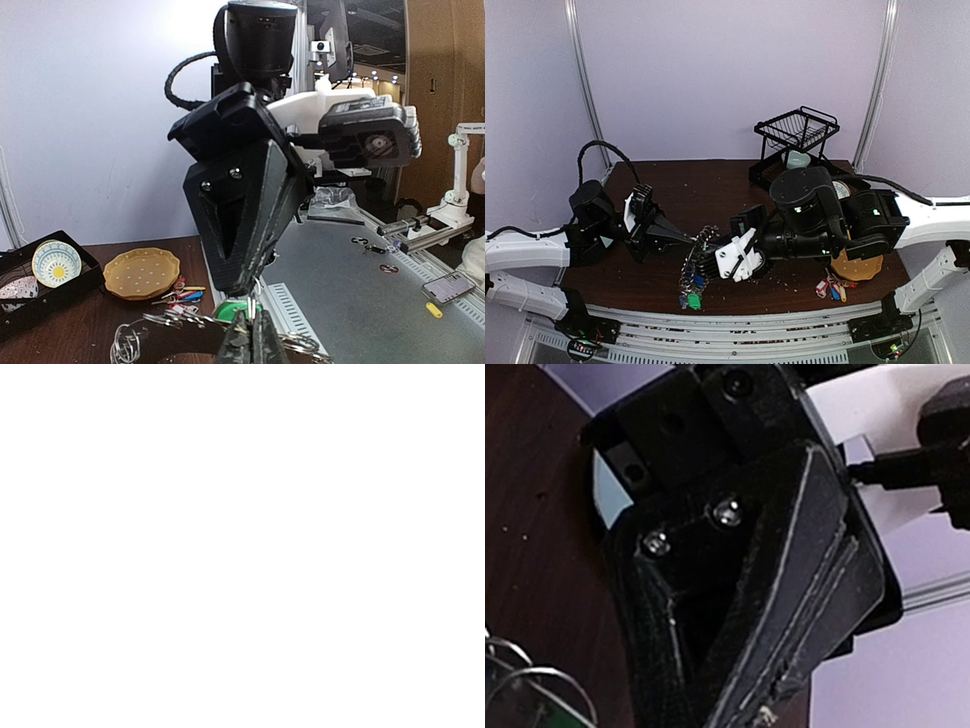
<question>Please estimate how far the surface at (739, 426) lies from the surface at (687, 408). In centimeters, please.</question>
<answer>1.7</answer>
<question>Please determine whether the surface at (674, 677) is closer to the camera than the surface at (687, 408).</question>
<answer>Yes</answer>
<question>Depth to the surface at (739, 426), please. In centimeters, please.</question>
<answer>14.0</answer>
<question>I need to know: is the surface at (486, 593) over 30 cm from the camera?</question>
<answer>Yes</answer>
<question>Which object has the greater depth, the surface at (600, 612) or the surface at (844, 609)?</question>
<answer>surface at (600, 612)</answer>
